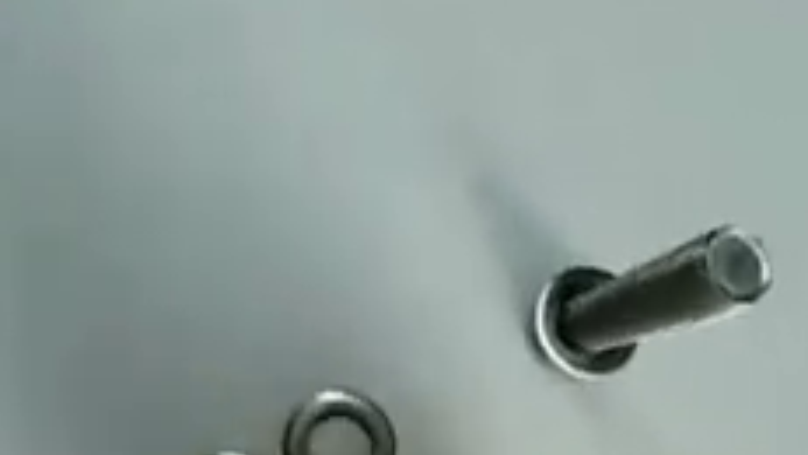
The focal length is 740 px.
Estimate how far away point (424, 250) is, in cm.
13.0
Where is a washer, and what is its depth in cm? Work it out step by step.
Pixel: (337, 404)
Opposite edges: (285, 446), (397, 446)
Apparent span = 397 - 285 = 112 px
Real span ≈ 1.9 cm
Depth = focal length × real span / apparent span = 740 × 1.9 / 112 = 12.6 cm
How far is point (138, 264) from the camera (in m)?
0.129
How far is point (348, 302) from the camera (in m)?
0.128
